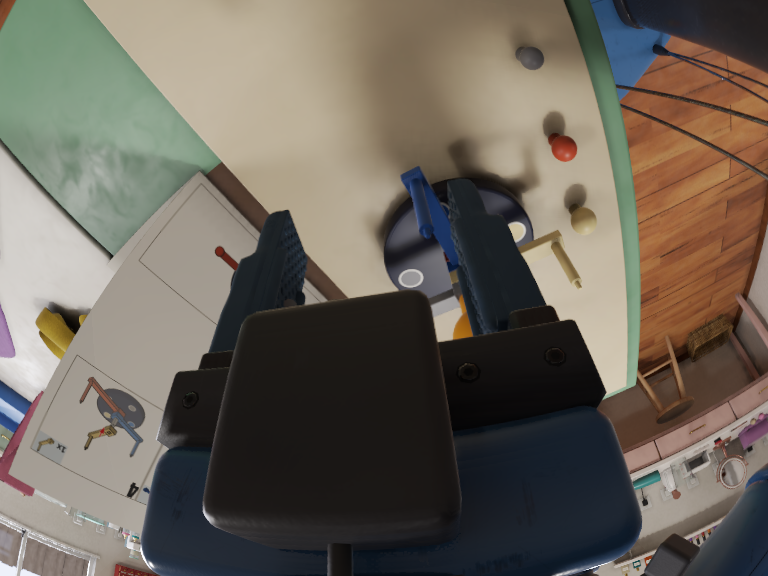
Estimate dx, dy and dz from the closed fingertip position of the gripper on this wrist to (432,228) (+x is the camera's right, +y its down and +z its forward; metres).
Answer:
(0.033, -0.007, 0.061)

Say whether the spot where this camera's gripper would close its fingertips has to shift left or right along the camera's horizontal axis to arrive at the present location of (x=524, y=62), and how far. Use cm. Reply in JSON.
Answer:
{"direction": "right", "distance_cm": 10.2}

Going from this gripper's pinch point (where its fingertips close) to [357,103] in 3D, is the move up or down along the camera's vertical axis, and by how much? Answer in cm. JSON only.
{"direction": "up", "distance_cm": 10.9}

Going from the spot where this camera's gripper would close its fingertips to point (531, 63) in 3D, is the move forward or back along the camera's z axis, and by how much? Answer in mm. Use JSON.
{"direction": "forward", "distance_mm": 55}

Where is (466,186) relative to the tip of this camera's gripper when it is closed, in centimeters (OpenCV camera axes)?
(3.6, -1.0, -2.0)

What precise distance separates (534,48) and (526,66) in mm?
15

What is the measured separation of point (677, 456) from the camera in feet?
4.561

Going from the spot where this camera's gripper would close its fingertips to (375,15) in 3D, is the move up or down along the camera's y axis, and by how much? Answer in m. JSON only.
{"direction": "up", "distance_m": 0.159}

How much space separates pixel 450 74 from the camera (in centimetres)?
24.0

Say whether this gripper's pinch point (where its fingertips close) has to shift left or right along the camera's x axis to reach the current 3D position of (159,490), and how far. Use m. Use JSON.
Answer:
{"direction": "left", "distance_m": 0.040}

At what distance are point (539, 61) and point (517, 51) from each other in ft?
0.079

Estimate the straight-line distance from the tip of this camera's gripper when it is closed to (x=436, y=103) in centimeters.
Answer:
15.6

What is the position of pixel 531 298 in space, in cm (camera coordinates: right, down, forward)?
(3.8, 0.3, 9.1)

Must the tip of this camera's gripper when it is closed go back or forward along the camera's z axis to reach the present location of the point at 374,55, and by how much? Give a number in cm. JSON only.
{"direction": "forward", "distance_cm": 7.3}

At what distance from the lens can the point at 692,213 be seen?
4.143ft

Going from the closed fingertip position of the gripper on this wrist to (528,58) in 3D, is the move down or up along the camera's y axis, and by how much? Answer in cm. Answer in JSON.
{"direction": "up", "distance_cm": 12.9}

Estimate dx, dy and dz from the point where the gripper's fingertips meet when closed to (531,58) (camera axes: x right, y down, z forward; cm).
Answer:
(10.6, -12.9, 5.2)

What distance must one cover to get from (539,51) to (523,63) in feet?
0.049

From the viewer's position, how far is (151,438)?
249mm

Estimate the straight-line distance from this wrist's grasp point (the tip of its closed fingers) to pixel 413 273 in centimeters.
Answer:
19.8
